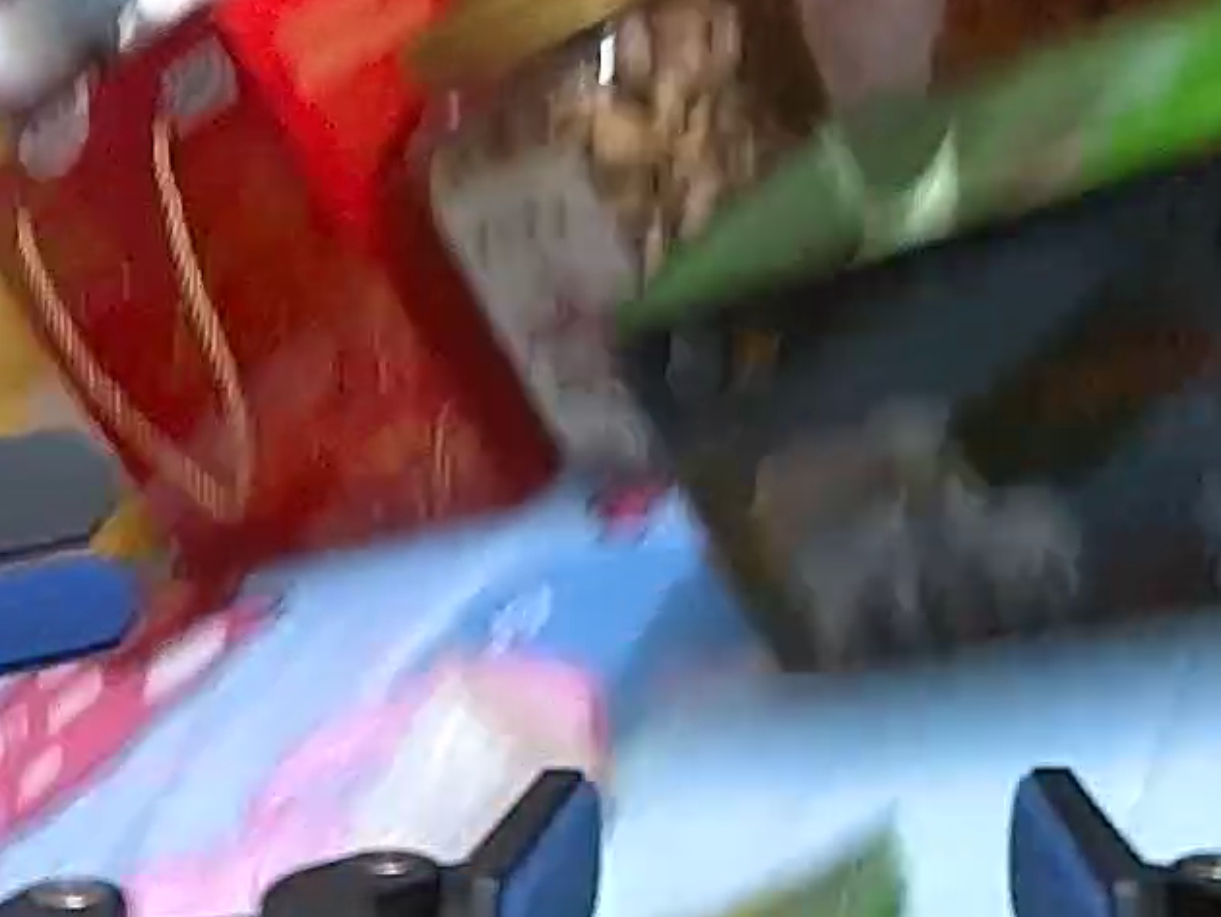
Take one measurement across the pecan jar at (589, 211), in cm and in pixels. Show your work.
True span ≈ 10.0 cm
Edge pixels: (470, 279), (771, 110)
Span in the image = √((771 − 470)² + (279 − 110)²) = 345 px
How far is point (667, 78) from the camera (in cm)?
38.9
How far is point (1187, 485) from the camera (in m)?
0.229
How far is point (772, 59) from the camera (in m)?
0.425
